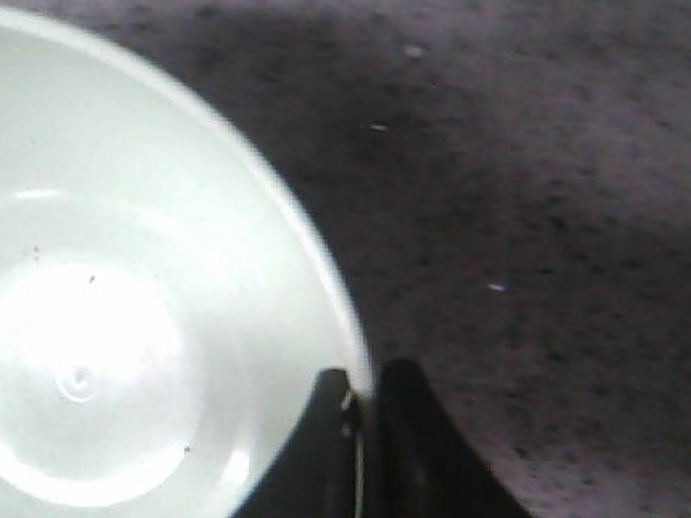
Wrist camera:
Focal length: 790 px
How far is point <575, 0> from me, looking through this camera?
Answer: Roughly 0.185 m
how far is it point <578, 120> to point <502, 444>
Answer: Roughly 0.079 m
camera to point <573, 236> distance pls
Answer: Roughly 0.188 m
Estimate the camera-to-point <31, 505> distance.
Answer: Roughly 0.162 m
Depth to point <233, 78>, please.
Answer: Roughly 0.197 m
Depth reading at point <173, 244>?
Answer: Roughly 0.153 m
